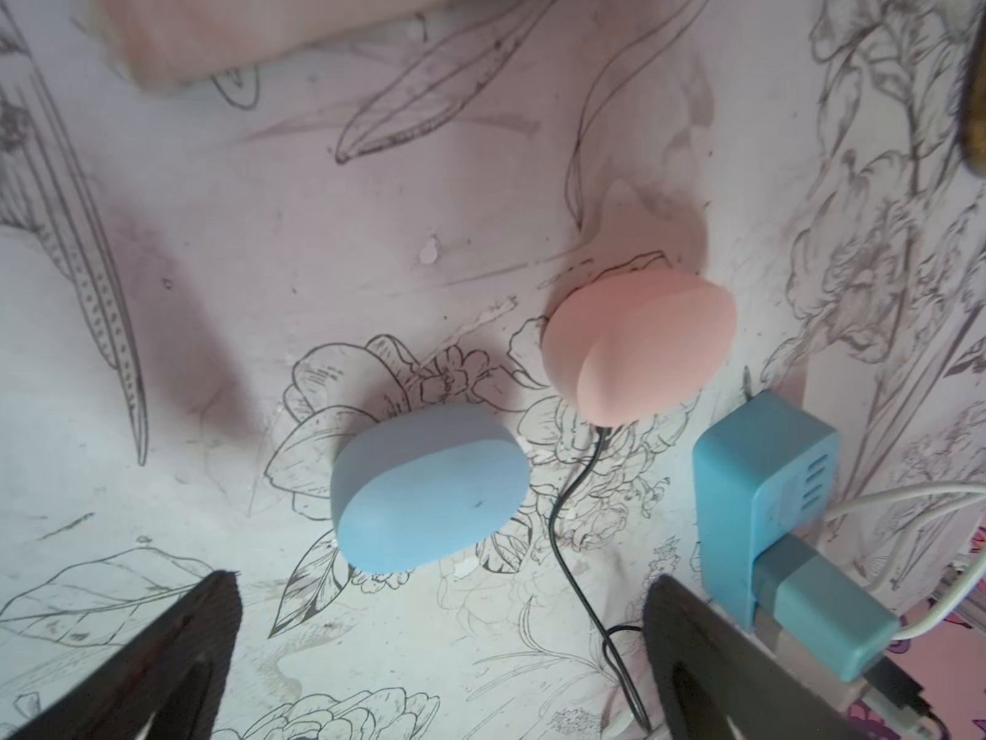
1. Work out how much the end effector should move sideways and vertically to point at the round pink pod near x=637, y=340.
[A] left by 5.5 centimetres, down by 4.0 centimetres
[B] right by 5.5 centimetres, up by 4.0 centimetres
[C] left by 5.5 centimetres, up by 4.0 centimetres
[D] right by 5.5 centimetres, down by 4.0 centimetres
B
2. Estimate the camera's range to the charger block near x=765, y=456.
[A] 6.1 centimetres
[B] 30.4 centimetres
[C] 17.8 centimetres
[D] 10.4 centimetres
C
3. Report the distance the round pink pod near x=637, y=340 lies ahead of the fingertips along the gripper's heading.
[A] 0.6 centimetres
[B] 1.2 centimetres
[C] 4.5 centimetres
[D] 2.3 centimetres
C
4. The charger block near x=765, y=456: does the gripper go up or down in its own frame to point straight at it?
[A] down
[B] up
A
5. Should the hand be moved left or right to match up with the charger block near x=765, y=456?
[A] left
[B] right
B
